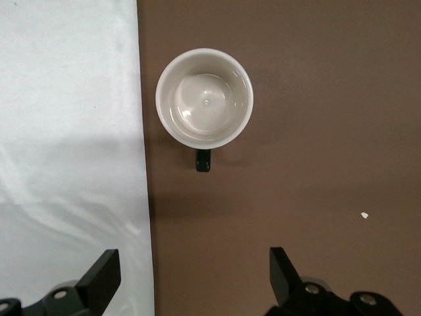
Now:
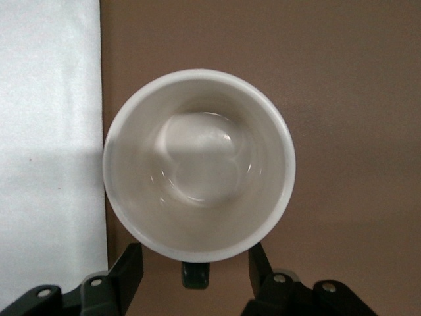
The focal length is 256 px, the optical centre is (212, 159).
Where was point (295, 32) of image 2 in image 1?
[263, 21]
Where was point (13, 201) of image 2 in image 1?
[85, 134]
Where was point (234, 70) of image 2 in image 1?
[224, 46]
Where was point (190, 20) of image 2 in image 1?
[196, 13]
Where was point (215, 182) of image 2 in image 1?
[213, 119]
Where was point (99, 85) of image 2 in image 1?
[138, 57]
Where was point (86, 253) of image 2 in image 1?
[132, 166]
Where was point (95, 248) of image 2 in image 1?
[138, 163]
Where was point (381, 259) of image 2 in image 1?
[317, 167]
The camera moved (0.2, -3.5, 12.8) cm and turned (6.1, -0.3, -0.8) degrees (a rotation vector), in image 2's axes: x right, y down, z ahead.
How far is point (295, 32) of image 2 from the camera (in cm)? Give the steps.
Match in image 1: (263, 21)
Lens distortion: small
With the camera's turn undone = (263, 21) rotated by (-6.1, 0.3, 0.8) degrees = (264, 55)
Disparity in x = 264 - 295 = -31 px
Pixels from centre = 264 - 212 = 52 px
Depth = (focal length · move right - pixels from centre · move ahead) / disparity = (256 · 0.2 - 52 · 12.8) / (-31) = (51.2 - 665.6) / (-31) = -614.4 / (-31) = 19.8 cm
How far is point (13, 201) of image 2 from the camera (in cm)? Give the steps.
Match in image 1: (85, 134)
Lens distortion: small
With the camera's turn undone = (85, 134) rotated by (-6.1, 0.3, 0.8) degrees = (87, 160)
Disparity in x = 87 - 13 = 74 px
Pixels from centre = 87 - 212 = -125 px
Depth = (focal length · move right - pixels from centre · move ahead) / disparity = (256 · 0.2 - (-125) · 12.8) / 74 = (51.2 - (-1600)) / 74 = 1651.2 / 74 = 22.3 cm
